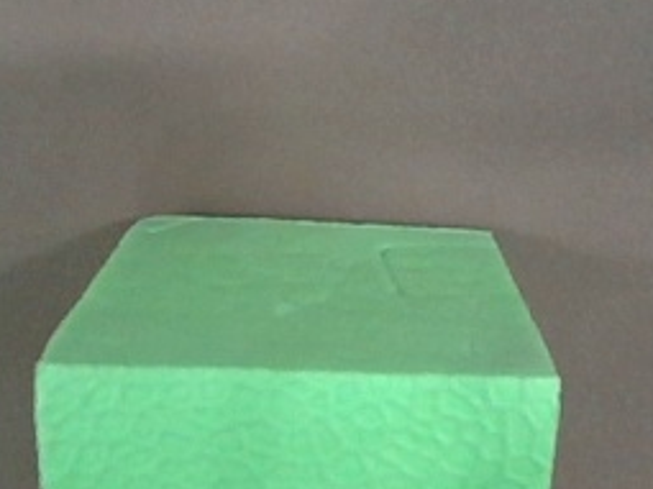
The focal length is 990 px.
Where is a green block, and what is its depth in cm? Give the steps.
Position in the image: (295, 416)
Opposite edges: (42, 488), (549, 488)
Span in the image = 549 - 42 = 507 px
Physical span ≈ 6.1 cm
Distance = focal length * physical span / span in the image = 990 * 6.1 / 507 = 11.9 cm
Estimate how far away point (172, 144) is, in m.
0.165
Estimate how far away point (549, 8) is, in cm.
16.3
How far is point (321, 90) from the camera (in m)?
0.163
